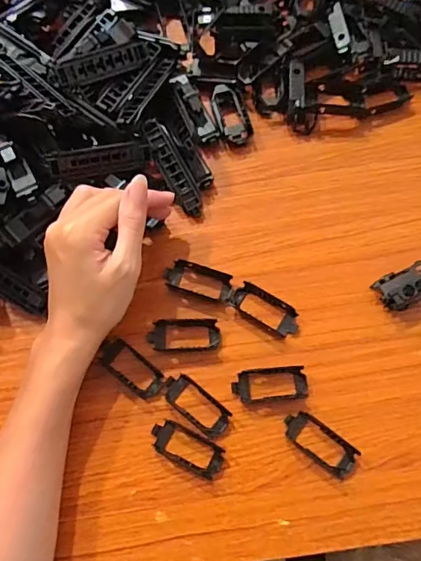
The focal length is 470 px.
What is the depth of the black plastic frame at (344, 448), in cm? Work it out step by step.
Edges: (285, 417), (354, 469)
Physical size ~ 5.7 cm
Apparent size = sqrt((354 - 285)**2 + (469 - 417)**2) = 86 px
Distance from the camera = focal length * physical size / apparent size = 470 * 5.7 / 86 = 31.2 cm
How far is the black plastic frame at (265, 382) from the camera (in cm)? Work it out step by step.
Edges: (231, 388), (307, 380)
Physical size ~ 5.3 cm
Apparent size = sqrt((307 - 231)**2 + (388 - 380)**2) = 76 px
Distance from the camera = focal length * physical size / apparent size = 470 * 5.3 / 76 = 32.8 cm
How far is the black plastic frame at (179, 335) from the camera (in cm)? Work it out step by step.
Edges: (147, 335), (221, 335)
Physical size ~ 5.3 cm
Apparent size = 221 - 147 = 74 px
Distance from the camera = focal length * physical size / apparent size = 470 * 5.3 / 74 = 33.7 cm
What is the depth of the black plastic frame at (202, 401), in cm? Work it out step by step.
Edges: (168, 381), (225, 430)
Physical size ~ 5.2 cm
Apparent size = sqrt((225 - 168)**2 + (430 - 381)**2) = 75 px
Distance from the camera = focal length * physical size / apparent size = 470 * 5.2 / 75 = 32.6 cm
